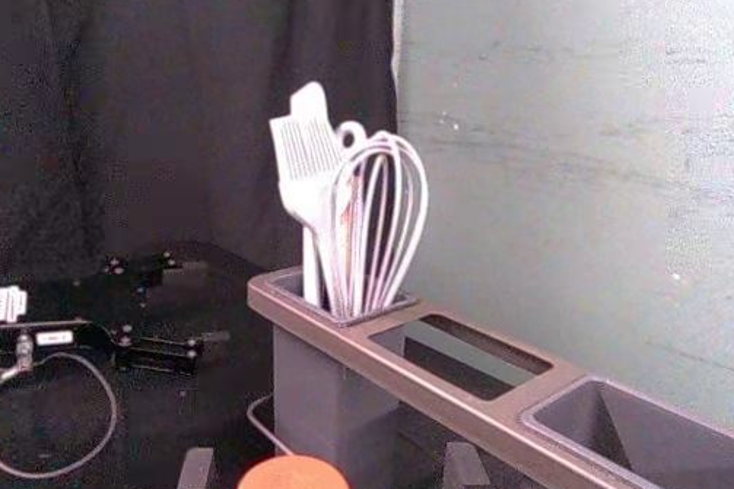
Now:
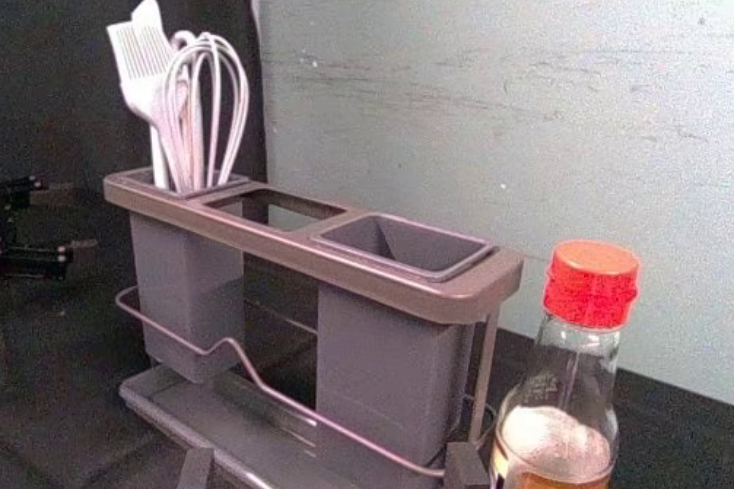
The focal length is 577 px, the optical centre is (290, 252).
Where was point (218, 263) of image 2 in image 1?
[371, 395]
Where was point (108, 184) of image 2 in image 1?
[253, 290]
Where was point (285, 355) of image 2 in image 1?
[424, 479]
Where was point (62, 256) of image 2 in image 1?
[192, 351]
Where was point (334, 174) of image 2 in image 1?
[470, 245]
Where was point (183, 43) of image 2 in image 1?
[349, 136]
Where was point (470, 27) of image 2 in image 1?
[646, 94]
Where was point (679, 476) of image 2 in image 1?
out of view
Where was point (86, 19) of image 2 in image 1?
[226, 79]
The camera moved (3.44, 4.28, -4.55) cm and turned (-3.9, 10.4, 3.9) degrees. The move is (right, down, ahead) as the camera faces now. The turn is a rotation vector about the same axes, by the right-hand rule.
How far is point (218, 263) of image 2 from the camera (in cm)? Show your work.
Match in image 1: (371, 395)
Lens distortion: small
Corrected for the turn = (371, 395) rotated by (3.9, -10.4, -3.9) degrees = (273, 351)
Parallax in y = 351 - 263 = 88 px
Pixels from centre = 351 - 252 = 99 px
Depth = (focal length × move down - pixels from centre × move ahead) / parallax = (577 × 4.28 - 99 × (-4.55)) / 88 = (2469.56 - (-450.45)) / 88 = 2920.01 / 88 = 33.2 cm
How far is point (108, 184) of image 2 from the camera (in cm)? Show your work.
Match in image 1: (253, 290)
Lens distortion: small
Corrected for the turn = (253, 290) rotated by (3.9, -10.4, -3.9) degrees = (147, 257)
Parallax in y = 257 - 184 = 73 px
Pixels from centre = 257 - 252 = 5 px
Depth = (focal length × move down - pixels from centre × move ahead) / parallax = (577 × 4.28 - 5 × (-4.55)) / 73 = (2469.56 - (-22.75)) / 73 = 2492.31 / 73 = 34.1 cm
